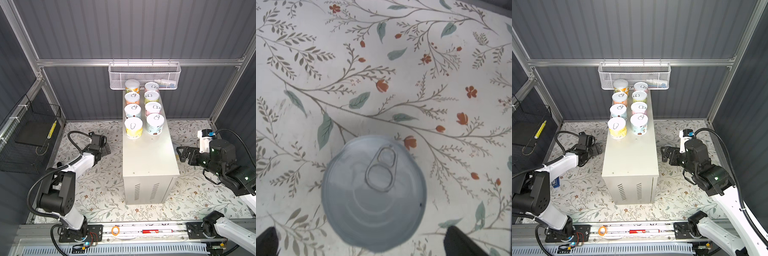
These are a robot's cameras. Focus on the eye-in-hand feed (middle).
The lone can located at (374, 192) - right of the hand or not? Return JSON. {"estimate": true}
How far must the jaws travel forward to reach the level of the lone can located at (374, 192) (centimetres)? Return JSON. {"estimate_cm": 3.1}
